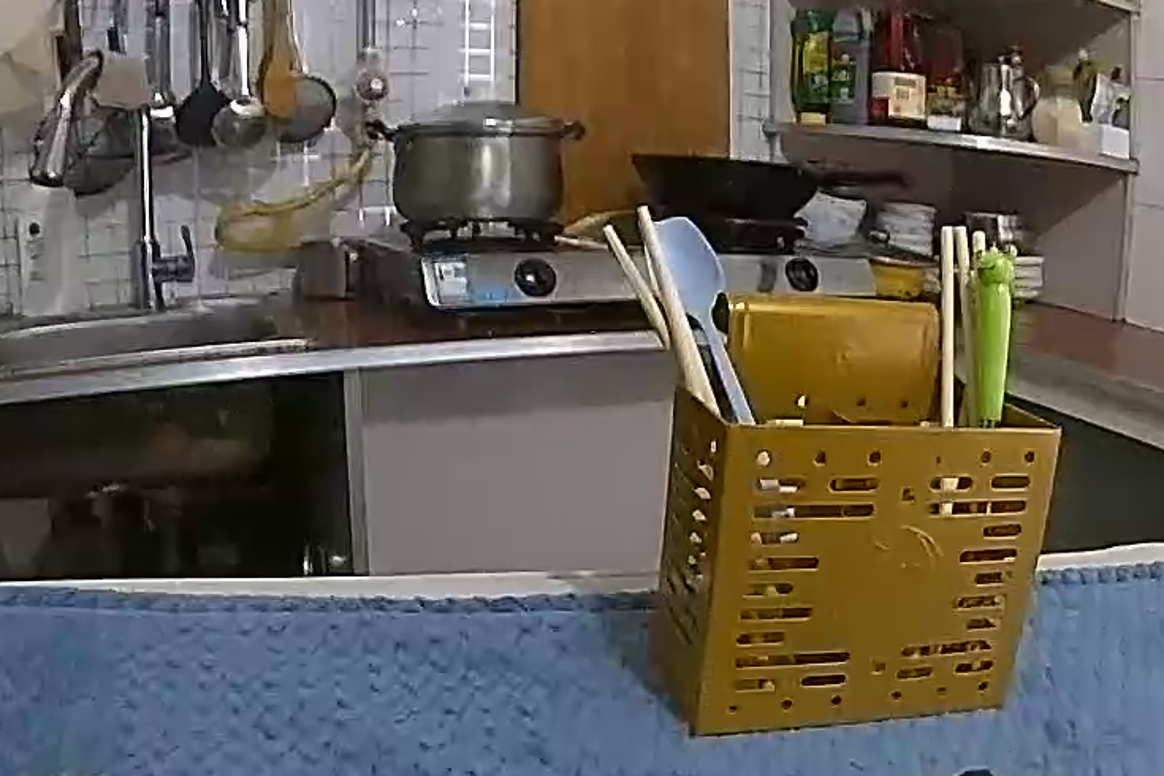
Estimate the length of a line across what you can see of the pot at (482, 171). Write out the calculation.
Real size ≈ 24.1 cm
Edge pixels: (390, 173), (563, 164)
Size in pixels = sqrt((563 - 390)^2 + (173 - 164)^2) = 173 px
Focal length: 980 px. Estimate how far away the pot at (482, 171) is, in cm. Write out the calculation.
Depth = focal length * real size / size in pixels = 980 * 24.1 / 173 = 136.5 cm
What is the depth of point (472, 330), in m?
1.17
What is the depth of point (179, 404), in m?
1.12
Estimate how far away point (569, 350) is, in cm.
117.8
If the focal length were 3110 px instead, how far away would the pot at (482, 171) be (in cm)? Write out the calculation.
Depth = focal length * real size / size in pixels = 3110 * 24.1 / 173 = 433.2 cm
